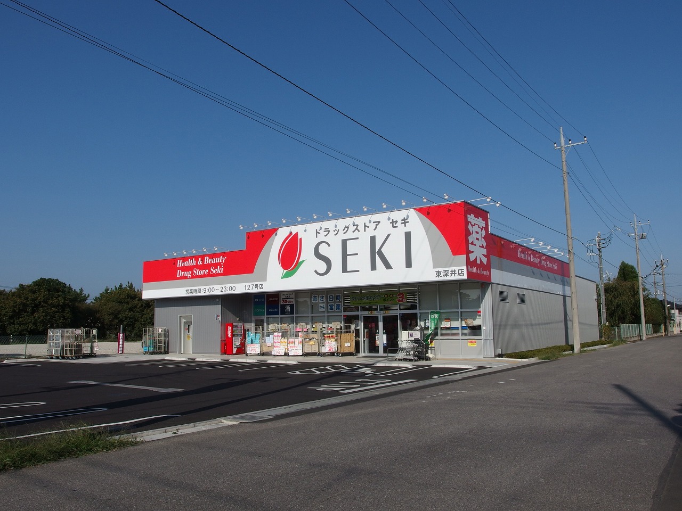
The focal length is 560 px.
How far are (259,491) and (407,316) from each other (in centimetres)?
2223

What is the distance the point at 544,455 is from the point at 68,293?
67.6 m

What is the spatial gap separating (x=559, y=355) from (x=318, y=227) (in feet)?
45.3

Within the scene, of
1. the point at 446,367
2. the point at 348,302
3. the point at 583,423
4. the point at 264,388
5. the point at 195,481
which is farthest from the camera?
the point at 348,302

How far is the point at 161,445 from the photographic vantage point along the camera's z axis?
8219 millimetres

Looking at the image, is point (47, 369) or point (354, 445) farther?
point (47, 369)

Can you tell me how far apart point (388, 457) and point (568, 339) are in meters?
35.1

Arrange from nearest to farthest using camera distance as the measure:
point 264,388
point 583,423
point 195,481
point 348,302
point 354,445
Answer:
point 195,481
point 354,445
point 583,423
point 264,388
point 348,302

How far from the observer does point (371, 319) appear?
28.8 metres

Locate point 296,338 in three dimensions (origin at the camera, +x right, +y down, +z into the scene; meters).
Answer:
(-2.37, 4.44, 29.94)

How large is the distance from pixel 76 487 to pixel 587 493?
527cm

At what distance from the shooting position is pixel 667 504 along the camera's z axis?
17.0 ft

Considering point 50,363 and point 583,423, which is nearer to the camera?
point 583,423

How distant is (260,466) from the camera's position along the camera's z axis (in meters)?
6.79

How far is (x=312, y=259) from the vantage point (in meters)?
29.3

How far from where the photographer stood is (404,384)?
16469mm

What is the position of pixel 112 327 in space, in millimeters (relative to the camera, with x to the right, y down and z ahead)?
(-28403, 8915, 69875)

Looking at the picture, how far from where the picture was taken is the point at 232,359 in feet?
96.5

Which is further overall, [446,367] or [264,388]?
[446,367]

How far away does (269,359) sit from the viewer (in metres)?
28.7

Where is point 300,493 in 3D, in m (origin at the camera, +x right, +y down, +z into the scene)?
(-0.41, 2.40, 5.64)

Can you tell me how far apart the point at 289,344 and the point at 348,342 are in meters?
3.45

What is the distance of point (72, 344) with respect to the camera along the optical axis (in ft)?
111
